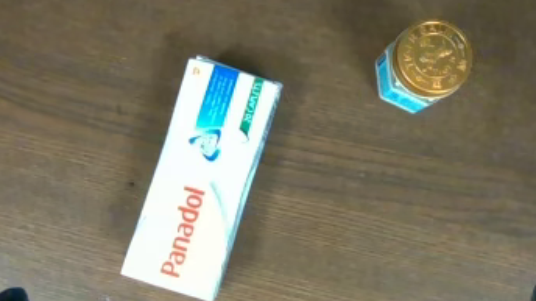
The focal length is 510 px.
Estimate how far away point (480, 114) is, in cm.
30.5
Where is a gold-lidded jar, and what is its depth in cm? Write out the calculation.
Position in the image: (427, 61)
Edge pixels: (404, 32), (440, 97)
Apparent size = sqrt((440 - 404)^2 + (97 - 32)^2) = 74 px
Actual size: about 3.8 cm
Distance from the camera = focal length * actual size / apparent size = 510 * 3.8 / 74 = 26.2 cm
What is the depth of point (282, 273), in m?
0.29
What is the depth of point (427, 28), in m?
0.26
